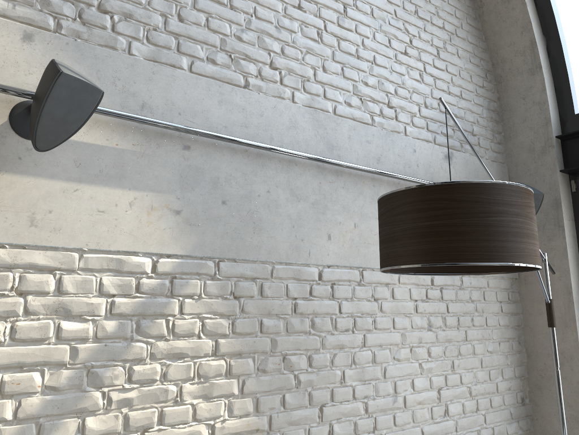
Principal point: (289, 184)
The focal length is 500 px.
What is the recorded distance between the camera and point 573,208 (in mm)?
3277

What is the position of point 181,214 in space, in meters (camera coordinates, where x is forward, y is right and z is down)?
(2.01, -0.43, 0.12)

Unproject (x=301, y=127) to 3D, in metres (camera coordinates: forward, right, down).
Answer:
(2.47, 0.06, -0.28)

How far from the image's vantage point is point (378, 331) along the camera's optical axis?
2.53 meters

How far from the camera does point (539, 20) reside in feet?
11.5

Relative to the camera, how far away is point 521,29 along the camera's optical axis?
3495 mm

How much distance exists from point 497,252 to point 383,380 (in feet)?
3.95

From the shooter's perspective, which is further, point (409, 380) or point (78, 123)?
point (409, 380)

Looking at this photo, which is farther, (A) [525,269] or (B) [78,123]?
(A) [525,269]

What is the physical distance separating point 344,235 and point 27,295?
1429 mm

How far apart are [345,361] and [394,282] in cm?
52

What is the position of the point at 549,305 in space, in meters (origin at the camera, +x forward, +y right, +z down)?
(2.81, 1.46, 0.68)

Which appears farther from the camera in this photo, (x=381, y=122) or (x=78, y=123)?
(x=381, y=122)

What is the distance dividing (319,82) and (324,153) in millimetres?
385

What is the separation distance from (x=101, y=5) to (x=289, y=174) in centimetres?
106

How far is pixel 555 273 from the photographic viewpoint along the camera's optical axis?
3170mm

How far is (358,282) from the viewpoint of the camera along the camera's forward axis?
8.22 feet

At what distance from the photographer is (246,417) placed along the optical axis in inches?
79.3

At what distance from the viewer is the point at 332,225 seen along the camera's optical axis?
97.2 inches

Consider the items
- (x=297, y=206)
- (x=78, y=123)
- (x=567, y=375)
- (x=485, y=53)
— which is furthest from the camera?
(x=485, y=53)

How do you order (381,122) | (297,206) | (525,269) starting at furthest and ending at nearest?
(381,122)
(297,206)
(525,269)

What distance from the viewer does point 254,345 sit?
2.09 meters

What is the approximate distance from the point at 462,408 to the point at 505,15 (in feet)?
8.62
